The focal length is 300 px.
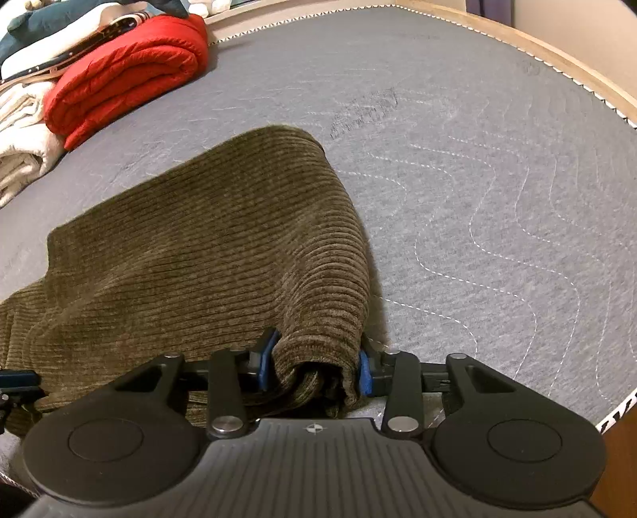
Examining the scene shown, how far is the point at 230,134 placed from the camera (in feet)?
1.312

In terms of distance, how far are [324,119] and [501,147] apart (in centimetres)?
22.9

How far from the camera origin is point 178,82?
683 millimetres

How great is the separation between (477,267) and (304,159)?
141 millimetres

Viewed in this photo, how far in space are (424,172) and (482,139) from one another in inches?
4.09

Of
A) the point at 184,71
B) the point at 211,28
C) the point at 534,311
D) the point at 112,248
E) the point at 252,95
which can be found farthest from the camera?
the point at 211,28

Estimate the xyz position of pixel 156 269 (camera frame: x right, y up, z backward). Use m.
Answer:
(-0.111, -0.002, -0.189)

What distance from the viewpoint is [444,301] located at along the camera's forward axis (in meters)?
0.179

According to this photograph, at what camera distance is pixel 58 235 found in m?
0.212

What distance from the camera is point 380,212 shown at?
237 millimetres

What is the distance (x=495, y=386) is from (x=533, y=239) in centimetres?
18.0

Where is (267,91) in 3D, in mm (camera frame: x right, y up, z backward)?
(-87, 328, -484)

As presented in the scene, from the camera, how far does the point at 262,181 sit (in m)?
0.198

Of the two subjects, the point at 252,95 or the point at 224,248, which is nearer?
the point at 224,248

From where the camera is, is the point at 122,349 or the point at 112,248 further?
the point at 112,248

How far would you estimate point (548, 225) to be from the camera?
0.648 feet

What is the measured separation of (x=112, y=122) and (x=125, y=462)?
1.048m

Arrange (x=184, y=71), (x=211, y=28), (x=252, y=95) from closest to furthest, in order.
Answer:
(x=252, y=95), (x=184, y=71), (x=211, y=28)

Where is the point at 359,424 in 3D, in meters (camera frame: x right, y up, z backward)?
(0.010, -0.035, -0.060)

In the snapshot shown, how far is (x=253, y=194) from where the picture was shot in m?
0.199

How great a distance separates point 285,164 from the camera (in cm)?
19.6

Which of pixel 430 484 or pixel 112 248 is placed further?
pixel 112 248

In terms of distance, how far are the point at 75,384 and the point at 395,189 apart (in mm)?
311
